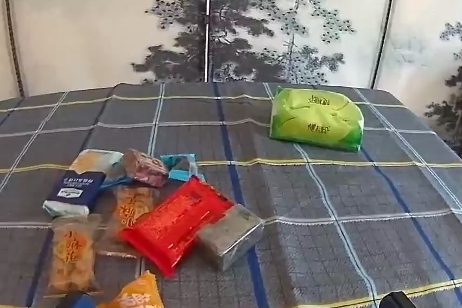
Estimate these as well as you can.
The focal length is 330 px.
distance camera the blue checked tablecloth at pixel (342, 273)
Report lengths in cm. Roughly 32.0 centimetres.
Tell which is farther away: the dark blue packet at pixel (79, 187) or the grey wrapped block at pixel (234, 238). The dark blue packet, it's more distant.
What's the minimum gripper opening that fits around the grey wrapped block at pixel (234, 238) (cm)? About 4.1 centimetres.
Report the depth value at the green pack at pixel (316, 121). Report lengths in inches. Close to 19.1 inches.
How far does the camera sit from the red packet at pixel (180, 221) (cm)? Close to 32.7 centimetres.
